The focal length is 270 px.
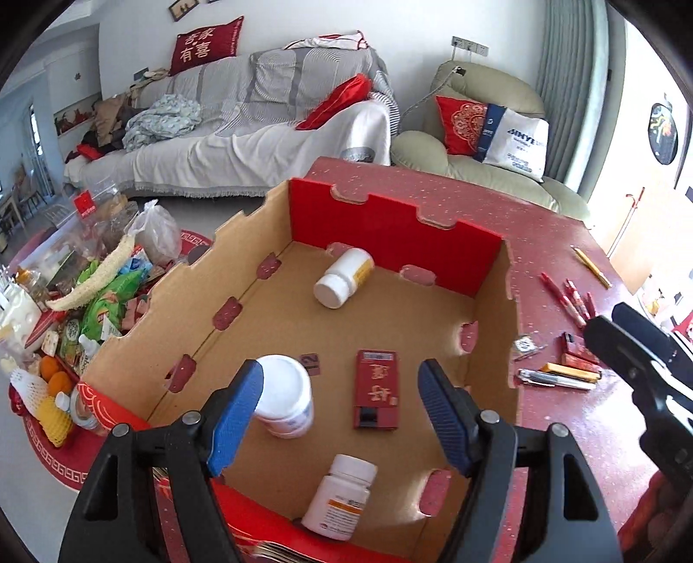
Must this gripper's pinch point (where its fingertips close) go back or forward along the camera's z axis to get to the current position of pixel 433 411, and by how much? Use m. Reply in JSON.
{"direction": "back", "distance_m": 0.040}

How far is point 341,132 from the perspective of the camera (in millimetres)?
885

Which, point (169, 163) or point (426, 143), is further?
point (169, 163)

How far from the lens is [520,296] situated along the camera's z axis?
0.964ft

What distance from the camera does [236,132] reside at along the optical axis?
110.8 cm

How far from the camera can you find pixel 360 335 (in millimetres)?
246

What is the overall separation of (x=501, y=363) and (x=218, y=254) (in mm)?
241

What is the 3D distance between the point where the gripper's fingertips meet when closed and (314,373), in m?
0.094

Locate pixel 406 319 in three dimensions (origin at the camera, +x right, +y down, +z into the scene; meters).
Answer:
(0.067, 0.024, 0.261)

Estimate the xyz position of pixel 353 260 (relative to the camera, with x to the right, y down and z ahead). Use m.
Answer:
(0.014, -0.035, 0.262)

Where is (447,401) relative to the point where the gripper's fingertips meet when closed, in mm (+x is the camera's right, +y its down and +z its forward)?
(37, 1, -50)

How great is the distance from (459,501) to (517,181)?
45.37 inches

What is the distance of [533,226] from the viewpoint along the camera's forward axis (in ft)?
1.415

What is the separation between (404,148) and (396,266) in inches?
32.04

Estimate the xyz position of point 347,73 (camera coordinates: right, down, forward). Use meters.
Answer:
(0.046, -1.293, 1.151)

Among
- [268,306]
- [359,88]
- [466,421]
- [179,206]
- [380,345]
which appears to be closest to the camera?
[466,421]

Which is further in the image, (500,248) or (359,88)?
(359,88)

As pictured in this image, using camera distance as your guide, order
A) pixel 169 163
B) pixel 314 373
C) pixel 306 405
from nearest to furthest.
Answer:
pixel 306 405 < pixel 314 373 < pixel 169 163

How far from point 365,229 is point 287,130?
1.032m

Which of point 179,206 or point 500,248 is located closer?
point 500,248

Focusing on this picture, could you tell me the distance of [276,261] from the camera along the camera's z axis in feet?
1.013

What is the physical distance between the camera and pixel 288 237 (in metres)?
0.324

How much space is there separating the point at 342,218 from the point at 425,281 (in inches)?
4.59

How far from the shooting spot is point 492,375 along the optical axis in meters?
0.163

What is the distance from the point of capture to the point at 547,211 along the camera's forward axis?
0.494 metres

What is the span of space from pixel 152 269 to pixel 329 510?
619 mm

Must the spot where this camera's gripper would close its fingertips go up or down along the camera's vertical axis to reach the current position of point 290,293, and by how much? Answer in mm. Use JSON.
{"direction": "up", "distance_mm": 37}
